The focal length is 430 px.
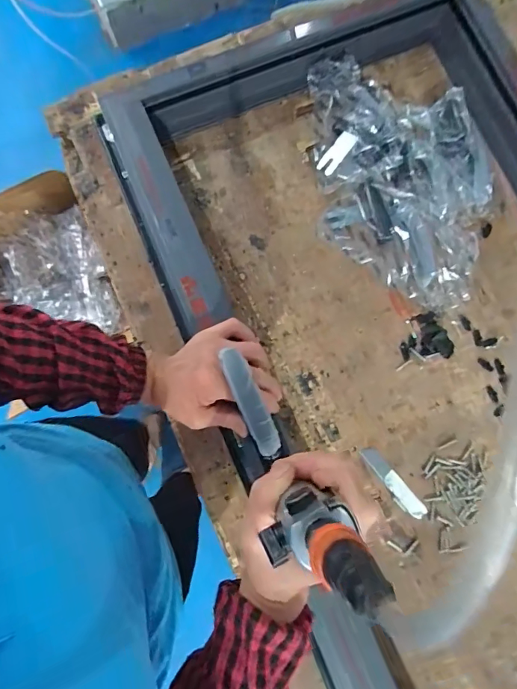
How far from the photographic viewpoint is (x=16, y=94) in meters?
1.676

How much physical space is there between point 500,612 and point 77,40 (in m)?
2.021

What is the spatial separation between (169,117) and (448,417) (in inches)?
21.69

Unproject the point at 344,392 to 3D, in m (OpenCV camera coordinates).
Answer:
(0.110, 0.062, 0.544)

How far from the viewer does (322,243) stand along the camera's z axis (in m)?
0.575

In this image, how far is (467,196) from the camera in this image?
54.9 cm

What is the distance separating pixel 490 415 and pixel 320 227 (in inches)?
12.91

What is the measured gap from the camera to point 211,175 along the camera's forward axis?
59.5 centimetres

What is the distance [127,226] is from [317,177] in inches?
10.65

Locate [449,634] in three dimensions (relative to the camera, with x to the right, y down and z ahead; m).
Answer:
(0.221, 0.336, 0.493)

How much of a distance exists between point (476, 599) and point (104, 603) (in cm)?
43.9

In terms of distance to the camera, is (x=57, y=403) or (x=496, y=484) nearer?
(x=57, y=403)

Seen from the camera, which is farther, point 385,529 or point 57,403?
point 385,529

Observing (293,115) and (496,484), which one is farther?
(293,115)

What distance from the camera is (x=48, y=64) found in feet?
4.976

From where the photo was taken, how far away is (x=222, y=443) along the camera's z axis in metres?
0.530

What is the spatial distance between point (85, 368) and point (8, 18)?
1825 mm

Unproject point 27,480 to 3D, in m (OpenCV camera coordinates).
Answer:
(-0.149, 0.087, 0.274)

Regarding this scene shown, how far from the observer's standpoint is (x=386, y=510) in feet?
1.699

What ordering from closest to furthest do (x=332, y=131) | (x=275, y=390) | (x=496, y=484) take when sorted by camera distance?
(x=275, y=390) < (x=496, y=484) < (x=332, y=131)

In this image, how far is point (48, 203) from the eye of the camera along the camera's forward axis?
1273mm

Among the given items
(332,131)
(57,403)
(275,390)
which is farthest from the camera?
(332,131)

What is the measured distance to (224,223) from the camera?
0.583 metres
